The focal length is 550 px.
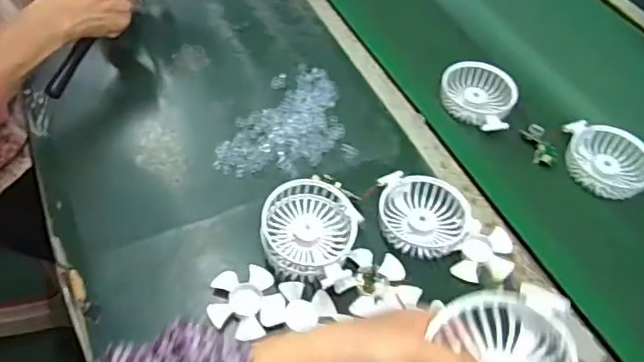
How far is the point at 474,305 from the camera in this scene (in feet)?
1.25

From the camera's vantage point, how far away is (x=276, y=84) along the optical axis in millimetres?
703

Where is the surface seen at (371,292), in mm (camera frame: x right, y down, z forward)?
(47, 107, 537)

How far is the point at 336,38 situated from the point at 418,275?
1.199ft

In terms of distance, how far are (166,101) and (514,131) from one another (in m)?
0.45

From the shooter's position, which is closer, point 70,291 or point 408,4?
point 70,291

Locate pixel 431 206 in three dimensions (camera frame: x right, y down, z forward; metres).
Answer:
(0.116, 0.027, 0.591)

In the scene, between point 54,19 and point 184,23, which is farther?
point 184,23

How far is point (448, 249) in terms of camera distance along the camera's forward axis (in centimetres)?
55.2

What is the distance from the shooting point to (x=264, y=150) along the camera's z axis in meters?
0.63

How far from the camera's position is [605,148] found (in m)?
0.68

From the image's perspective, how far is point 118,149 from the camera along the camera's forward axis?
0.64 m

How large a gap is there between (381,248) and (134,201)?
0.28 meters

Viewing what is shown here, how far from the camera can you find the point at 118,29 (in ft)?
2.12

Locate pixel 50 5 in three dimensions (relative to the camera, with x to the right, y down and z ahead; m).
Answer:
(-0.306, -0.198, 0.590)

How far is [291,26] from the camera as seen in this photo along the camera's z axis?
2.580 ft

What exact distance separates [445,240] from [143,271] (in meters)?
0.30

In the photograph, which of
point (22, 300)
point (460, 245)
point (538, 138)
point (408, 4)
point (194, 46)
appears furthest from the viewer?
point (22, 300)

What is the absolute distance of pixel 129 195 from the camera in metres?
0.60

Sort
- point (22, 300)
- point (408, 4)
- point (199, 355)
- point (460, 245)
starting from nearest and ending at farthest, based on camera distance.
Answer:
point (199, 355) → point (460, 245) → point (408, 4) → point (22, 300)

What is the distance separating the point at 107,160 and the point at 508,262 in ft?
1.49

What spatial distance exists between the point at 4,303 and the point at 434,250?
39.76 inches

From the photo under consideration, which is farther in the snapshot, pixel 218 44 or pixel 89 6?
pixel 218 44
